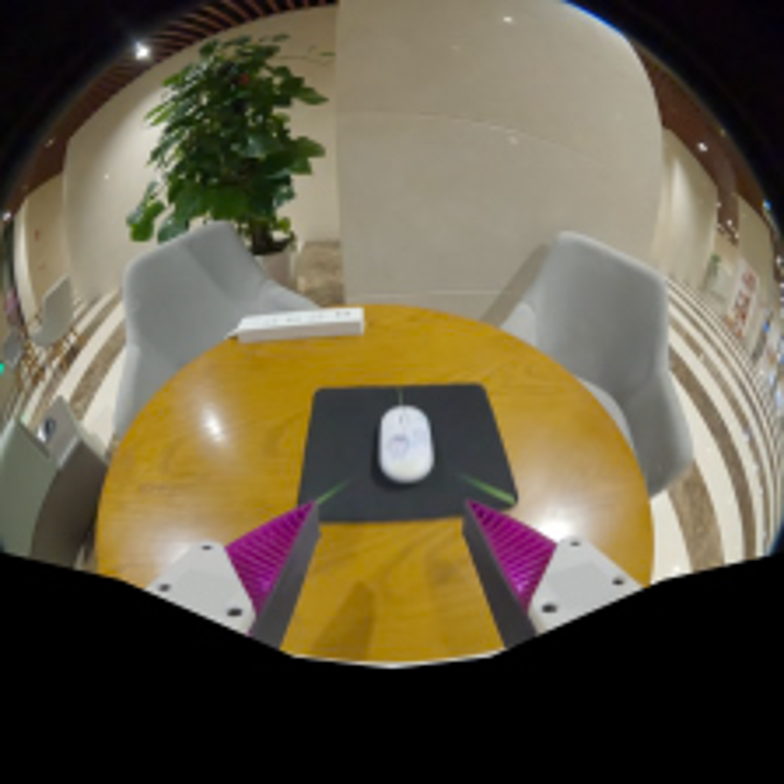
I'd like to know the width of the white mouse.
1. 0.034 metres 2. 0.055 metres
2
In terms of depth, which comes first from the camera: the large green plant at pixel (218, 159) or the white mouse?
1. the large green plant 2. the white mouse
2
